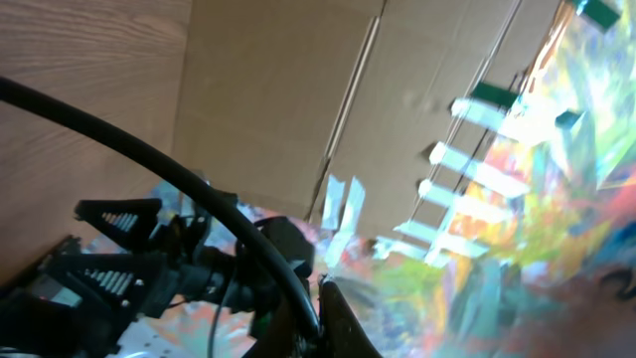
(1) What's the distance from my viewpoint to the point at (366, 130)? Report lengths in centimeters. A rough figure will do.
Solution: 90cm
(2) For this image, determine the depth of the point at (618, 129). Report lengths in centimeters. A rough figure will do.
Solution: 91cm
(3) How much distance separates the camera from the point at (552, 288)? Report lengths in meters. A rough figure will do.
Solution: 1.13m
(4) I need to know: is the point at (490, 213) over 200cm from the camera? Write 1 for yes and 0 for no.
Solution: 0
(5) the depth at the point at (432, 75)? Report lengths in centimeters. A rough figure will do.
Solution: 84cm
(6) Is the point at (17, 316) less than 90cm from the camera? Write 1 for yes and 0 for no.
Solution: 1
